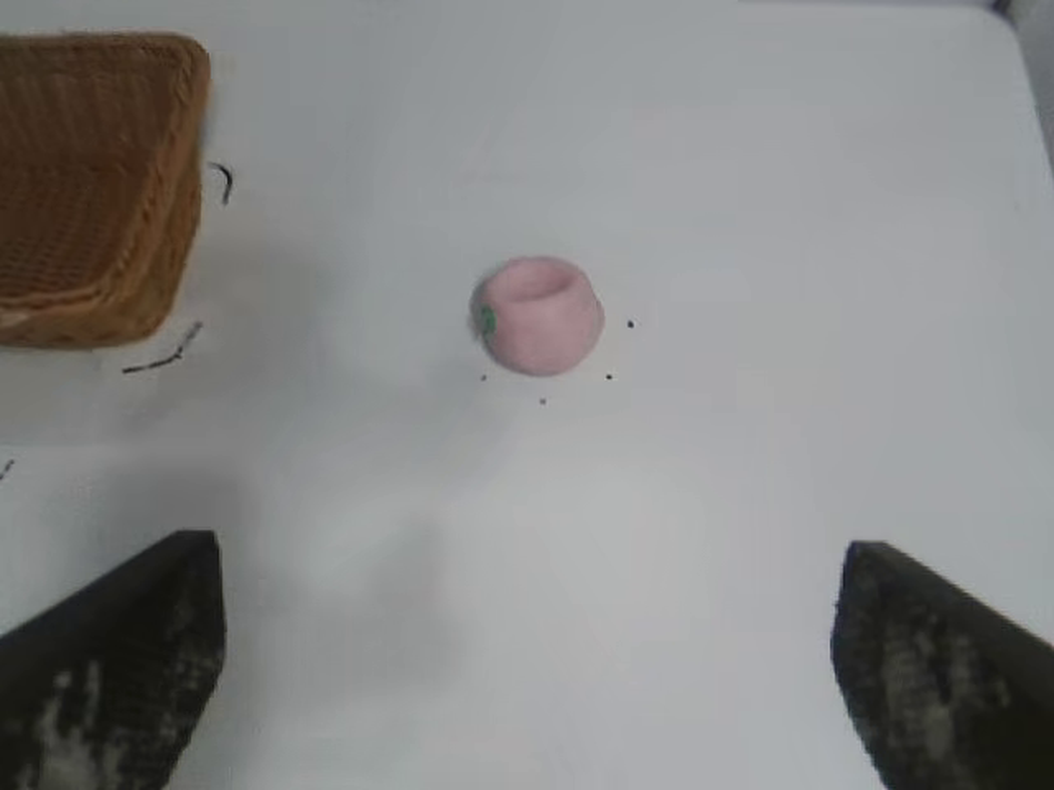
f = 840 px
In this image, is the peach narrower than 4 inches? (yes/no)
Yes
Between the basket and the peach, what's closest to the camera? Answer in a sentence.
The peach is closer to the camera.
